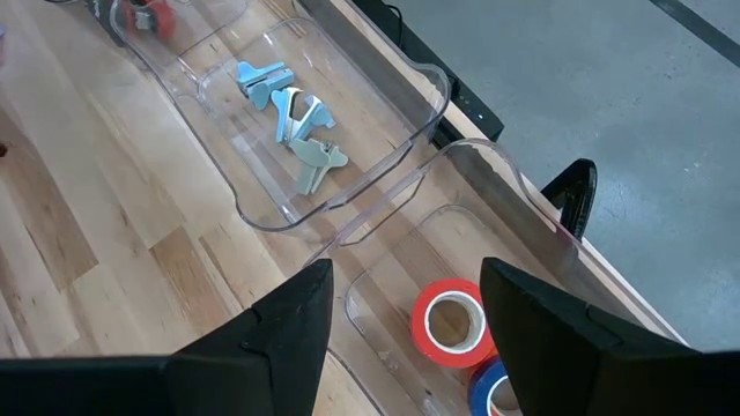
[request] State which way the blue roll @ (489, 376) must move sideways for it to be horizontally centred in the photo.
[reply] left
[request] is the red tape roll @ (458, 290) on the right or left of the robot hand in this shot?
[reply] right
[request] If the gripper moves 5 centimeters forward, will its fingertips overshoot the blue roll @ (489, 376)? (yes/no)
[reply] No
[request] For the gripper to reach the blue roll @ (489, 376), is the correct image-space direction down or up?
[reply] down
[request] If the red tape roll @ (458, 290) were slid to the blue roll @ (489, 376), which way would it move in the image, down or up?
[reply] down
